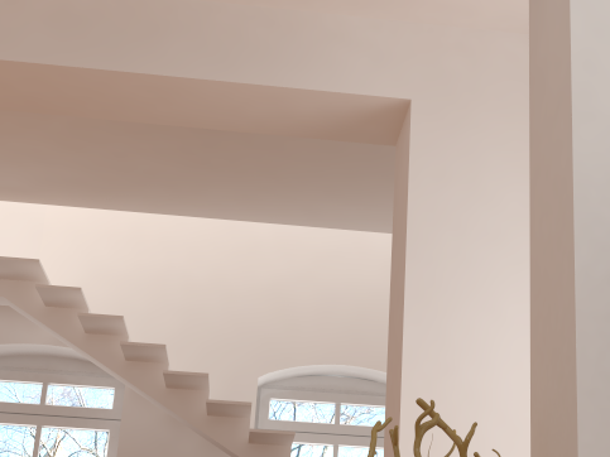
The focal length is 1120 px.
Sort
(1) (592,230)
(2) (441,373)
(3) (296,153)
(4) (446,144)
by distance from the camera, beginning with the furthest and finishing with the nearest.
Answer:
(3) (296,153), (4) (446,144), (2) (441,373), (1) (592,230)

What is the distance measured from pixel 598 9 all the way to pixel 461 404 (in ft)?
8.14

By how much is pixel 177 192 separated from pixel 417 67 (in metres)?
2.62

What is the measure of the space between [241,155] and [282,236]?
2.34 m

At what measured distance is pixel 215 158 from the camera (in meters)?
6.79

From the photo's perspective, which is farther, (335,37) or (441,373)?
(335,37)

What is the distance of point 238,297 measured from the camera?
8812mm

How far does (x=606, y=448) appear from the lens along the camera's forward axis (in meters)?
2.07

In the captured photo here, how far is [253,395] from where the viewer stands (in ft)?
28.0

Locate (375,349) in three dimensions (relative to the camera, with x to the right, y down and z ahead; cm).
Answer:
(55, 94, 873)

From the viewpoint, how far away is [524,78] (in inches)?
203

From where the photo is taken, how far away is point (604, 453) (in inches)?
81.4

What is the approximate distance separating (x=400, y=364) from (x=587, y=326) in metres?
2.54

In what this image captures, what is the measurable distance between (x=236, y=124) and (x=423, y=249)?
3.93 feet

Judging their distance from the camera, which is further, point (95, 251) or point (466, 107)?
point (95, 251)

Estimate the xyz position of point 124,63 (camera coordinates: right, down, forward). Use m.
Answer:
(-0.79, -0.73, 5.04)

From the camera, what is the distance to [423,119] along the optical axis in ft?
16.5

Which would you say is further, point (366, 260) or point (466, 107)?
point (366, 260)

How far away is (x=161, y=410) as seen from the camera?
8.45 metres

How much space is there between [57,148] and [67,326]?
5.39 ft

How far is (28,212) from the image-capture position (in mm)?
8952

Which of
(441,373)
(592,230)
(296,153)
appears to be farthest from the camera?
(296,153)

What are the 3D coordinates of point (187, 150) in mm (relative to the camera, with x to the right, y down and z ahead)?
(-693, -459, 6719)
